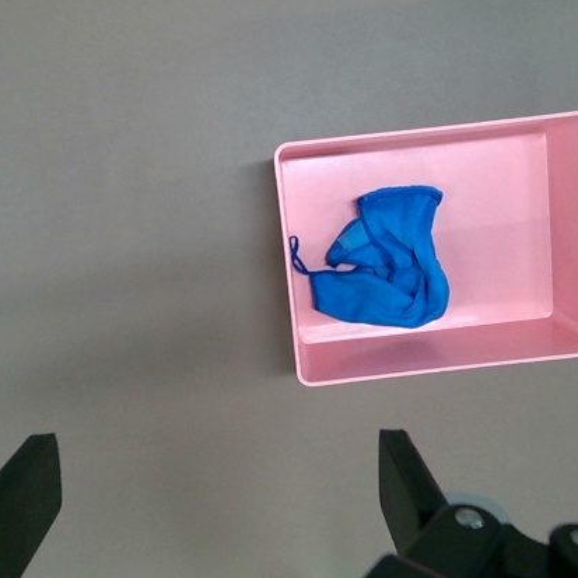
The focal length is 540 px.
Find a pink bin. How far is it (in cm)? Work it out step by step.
Location: (524, 234)
Edges: (442, 128), (467, 366)
Apparent size = sqrt((467 - 442)^2 + (366 - 128)^2) = 239 px
Actual size ≈ 25.3 cm
Depth = focal length * actual size / apparent size = 540 * 25.3 / 239 = 57.2 cm
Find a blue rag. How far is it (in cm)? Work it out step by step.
Location: (396, 284)
Edges: (363, 195), (373, 323)
Apparent size = sqrt((373 - 363)^2 + (323 - 195)^2) = 128 px
Actual size ≈ 14.5 cm
Depth = focal length * actual size / apparent size = 540 * 14.5 / 128 = 61.2 cm
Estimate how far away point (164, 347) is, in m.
0.64
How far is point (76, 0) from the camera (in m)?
0.59
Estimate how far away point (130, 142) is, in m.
0.61
